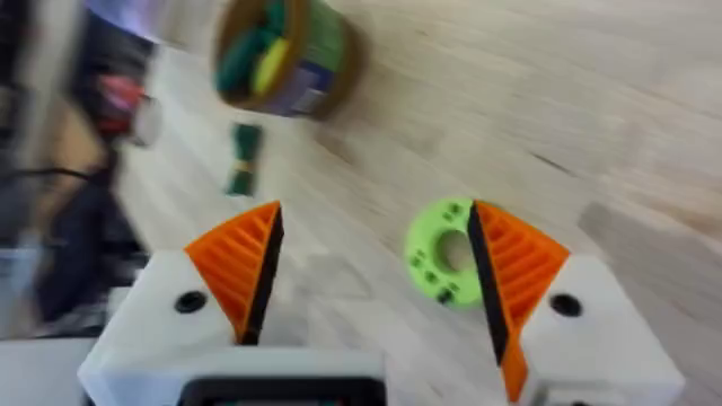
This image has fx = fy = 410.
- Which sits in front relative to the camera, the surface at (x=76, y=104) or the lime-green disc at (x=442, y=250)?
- The lime-green disc at (x=442, y=250)
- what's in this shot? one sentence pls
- A blurry wrist-camera view of a gripper with two orange ribbed fingers over a pale wood-look surface, with a lime-green ring between them, a small dark green item nearby, and a round container holding green and yellow things near the top.
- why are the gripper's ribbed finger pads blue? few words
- They're orange, not blue.
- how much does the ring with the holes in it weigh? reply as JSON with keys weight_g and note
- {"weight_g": null, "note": "can't tell the weight from a photo"}
